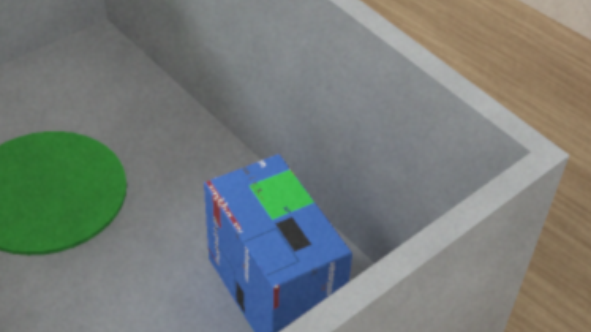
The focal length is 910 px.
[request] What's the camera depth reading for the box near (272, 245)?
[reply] 0.48 metres.
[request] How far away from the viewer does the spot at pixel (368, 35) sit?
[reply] 0.46 metres.
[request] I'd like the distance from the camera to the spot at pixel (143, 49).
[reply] 0.69 metres.
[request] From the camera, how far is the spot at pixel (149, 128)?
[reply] 0.64 metres.
